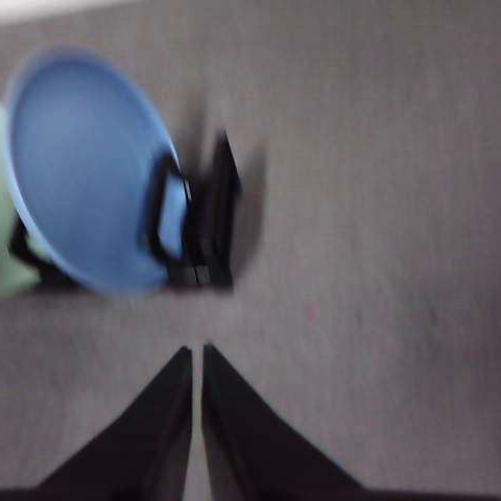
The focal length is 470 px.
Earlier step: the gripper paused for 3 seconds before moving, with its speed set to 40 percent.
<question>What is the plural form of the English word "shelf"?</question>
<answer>Shelves</answer>
<question>remaining fingertip advance to the blue plate at (88, 168)? Round it. Say it as you would aloud.</question>
<answer>twenty-eight centimetres</answer>
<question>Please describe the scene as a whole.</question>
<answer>A blue plate stands in a black rack towards the upper left, with a pale green object partly visible beside it. The surrounding surface is greyish-brown and mostly empty. Two dark gripper fingers extend into view from the bottom, and the image is somewhat blurred.</answer>
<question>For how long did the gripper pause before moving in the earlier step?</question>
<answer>The gripper paused for 3 seconds.</answer>
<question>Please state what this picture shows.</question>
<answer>The picture shows a blue plate held in a black rack on a greyish surface, with dark gripper fingers in the foreground.</answer>
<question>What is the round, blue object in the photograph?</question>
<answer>It is a plate.</answer>
